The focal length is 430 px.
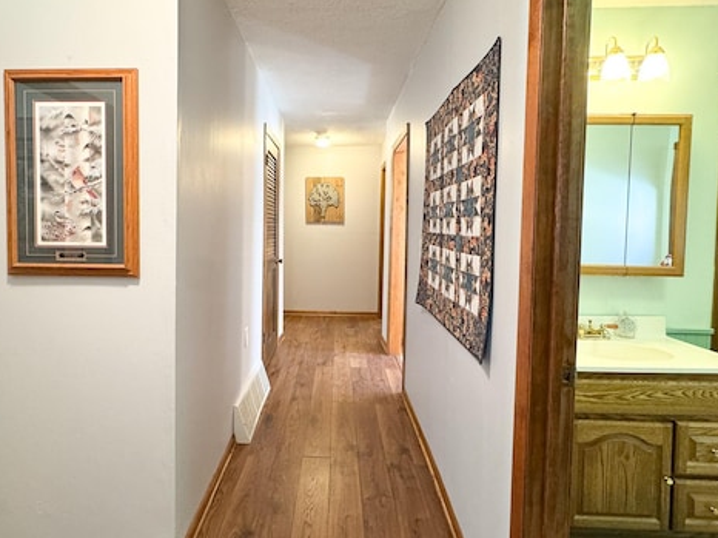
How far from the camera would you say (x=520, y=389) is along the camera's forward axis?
3.94 feet

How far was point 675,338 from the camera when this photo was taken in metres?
2.22

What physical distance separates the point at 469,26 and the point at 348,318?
4496 mm

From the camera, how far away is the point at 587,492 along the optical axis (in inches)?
71.2

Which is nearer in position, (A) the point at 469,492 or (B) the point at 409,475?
(A) the point at 469,492

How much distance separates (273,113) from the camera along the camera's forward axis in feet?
12.0

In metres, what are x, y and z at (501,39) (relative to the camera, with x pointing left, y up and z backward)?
(-0.44, 0.72, -1.34)

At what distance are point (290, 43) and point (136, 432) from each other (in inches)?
86.8

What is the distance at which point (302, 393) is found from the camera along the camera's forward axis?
10.7 ft

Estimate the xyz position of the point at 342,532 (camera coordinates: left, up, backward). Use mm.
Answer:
(78, -1076, -1842)

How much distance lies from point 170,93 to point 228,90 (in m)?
0.82

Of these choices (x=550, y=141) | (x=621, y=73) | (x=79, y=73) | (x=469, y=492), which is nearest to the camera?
(x=550, y=141)

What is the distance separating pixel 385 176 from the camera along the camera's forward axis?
4830 millimetres

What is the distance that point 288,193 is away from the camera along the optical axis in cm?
573

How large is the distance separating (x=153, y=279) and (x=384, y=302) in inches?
137

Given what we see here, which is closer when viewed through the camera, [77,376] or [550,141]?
[550,141]

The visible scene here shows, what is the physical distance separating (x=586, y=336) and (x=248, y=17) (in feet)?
7.66

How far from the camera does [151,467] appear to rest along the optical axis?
1.49 meters

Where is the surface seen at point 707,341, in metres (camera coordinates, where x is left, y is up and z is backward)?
(-1.63, -0.33, -2.20)

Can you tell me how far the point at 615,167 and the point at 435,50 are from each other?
106 centimetres

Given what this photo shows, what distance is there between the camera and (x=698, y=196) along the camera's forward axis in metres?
2.13

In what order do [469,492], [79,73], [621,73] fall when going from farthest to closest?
[621,73]
[469,492]
[79,73]

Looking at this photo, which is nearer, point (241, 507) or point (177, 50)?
point (177, 50)
